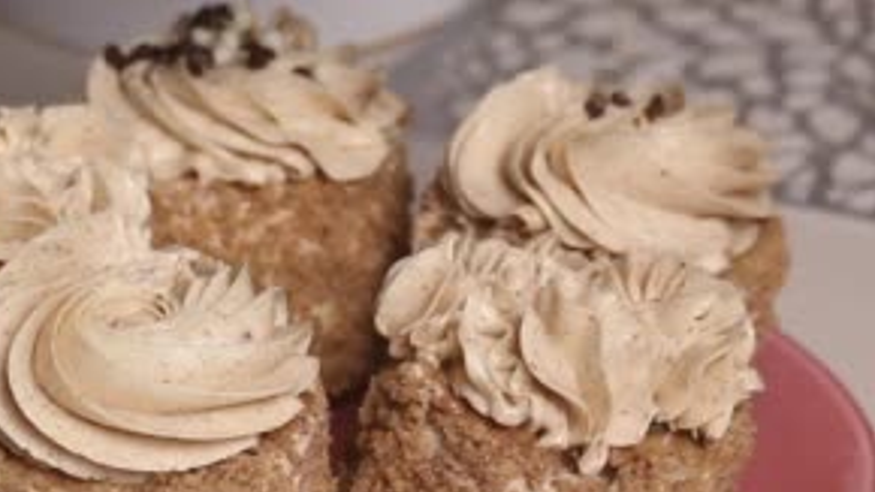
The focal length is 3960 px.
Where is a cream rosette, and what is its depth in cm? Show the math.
Position in the image: (574, 339)
Opposite edges: (381, 300), (755, 375)
Size in the image = √((755 − 381)² + (375 − 300)²) = 381 px
Real size ≈ 7.0 cm
Distance = focal length × real size ÷ size in the image = 3960 × 7.0 ÷ 381 = 72.8 cm
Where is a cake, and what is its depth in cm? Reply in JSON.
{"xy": [134, 472], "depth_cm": 71.1}
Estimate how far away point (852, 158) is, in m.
0.975
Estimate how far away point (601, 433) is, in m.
0.717
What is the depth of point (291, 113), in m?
0.820
